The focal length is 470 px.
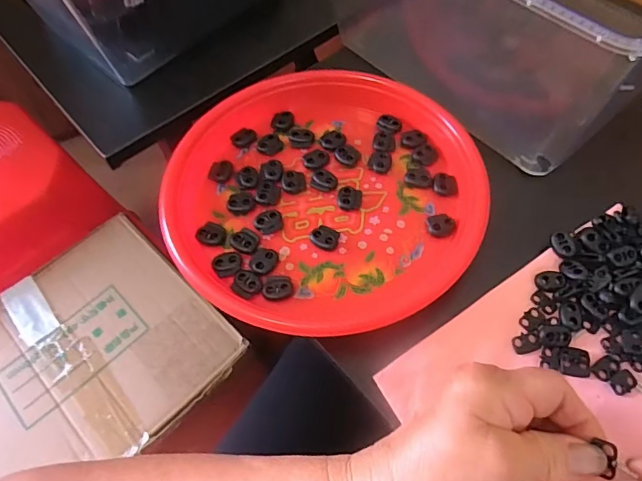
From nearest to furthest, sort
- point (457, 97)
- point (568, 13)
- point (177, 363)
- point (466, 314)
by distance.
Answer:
point (568, 13)
point (466, 314)
point (457, 97)
point (177, 363)

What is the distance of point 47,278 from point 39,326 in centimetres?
6.8

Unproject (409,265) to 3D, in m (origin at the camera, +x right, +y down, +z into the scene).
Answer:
(0.065, 0.019, 0.341)

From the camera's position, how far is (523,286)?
12.86 inches

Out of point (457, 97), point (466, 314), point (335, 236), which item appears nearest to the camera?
point (466, 314)

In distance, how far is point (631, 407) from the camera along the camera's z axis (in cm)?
28.3

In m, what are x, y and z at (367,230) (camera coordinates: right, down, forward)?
(0.036, -0.008, 0.358)

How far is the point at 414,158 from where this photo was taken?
39.1 cm

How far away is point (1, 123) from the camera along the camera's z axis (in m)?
0.699

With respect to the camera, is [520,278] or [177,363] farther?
[177,363]

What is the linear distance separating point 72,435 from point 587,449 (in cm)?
53.8

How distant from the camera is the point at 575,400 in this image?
0.233 meters

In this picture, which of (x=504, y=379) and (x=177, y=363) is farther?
(x=177, y=363)

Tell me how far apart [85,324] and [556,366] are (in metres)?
0.552

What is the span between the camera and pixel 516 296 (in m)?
0.323

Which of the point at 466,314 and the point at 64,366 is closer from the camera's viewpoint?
the point at 466,314

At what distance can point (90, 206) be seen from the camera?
0.813m

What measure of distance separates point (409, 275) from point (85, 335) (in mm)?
459

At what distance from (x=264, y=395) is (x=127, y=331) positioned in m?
0.196

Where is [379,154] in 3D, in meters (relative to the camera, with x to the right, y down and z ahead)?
(0.049, -0.071, 0.386)

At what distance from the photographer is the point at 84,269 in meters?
0.640

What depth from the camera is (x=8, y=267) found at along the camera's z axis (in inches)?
27.13

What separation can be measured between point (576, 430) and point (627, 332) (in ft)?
0.357
